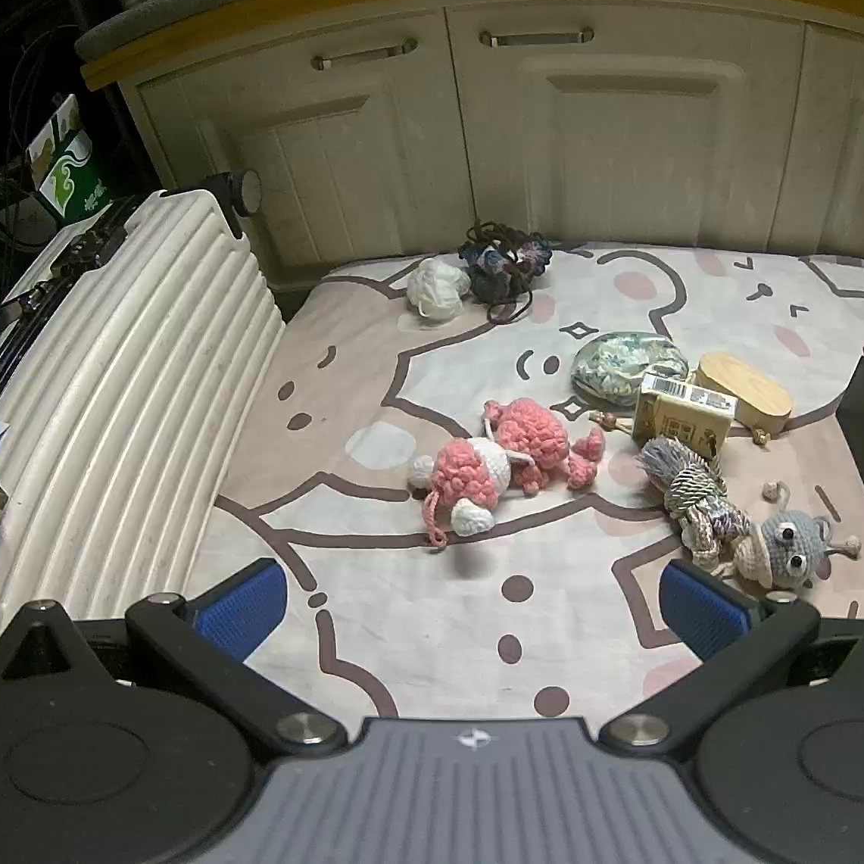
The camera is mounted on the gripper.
**Question:** Confirm or deny: the white yarn ball at <435, 289> is wider than 10 cm.
**Answer:** nope

**Question:** Guess how far the small carton at <683, 414> is from the lens. Measure in centimeters.
**Answer:** 40.1

**Question:** Which of the cartoon-print mat at <399, 653> and the pink crochet toy at <505, 460> is at the greater distance from the camera?
**Answer:** pink crochet toy

